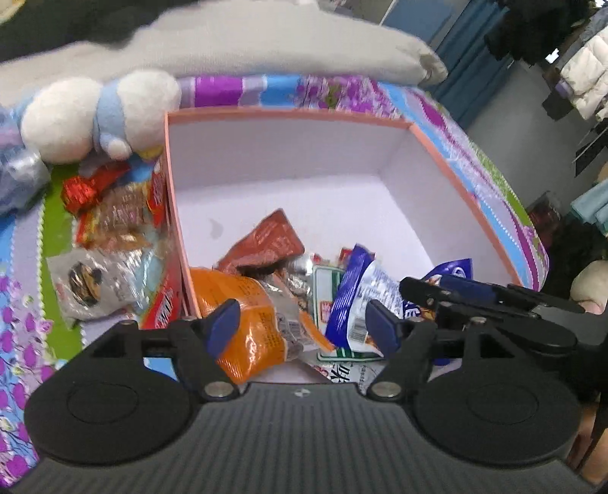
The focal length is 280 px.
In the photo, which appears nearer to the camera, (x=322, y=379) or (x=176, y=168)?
(x=322, y=379)

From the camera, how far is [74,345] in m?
0.189

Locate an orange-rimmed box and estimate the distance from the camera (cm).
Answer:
[289, 114], 28.4 cm

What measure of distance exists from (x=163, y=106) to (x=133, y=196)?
0.362 ft

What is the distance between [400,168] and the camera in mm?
409

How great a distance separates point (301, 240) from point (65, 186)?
0.303 metres

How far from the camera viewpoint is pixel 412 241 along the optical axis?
40.5 cm

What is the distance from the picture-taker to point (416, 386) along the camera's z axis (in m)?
0.061

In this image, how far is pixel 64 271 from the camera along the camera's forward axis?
0.656 ft

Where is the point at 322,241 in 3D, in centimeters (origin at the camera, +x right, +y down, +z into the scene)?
(2.4, 0.3, 35.2)

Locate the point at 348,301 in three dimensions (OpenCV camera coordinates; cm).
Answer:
(4.5, 6.3, 27.7)

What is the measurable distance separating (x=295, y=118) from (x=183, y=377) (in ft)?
0.930

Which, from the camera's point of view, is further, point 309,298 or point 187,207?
point 187,207

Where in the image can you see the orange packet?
[243,315]

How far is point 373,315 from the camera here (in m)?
0.131

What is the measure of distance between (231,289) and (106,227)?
0.170 m

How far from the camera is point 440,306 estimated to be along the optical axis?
16.3cm

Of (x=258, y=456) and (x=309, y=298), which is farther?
(x=309, y=298)

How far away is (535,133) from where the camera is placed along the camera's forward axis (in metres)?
1.508
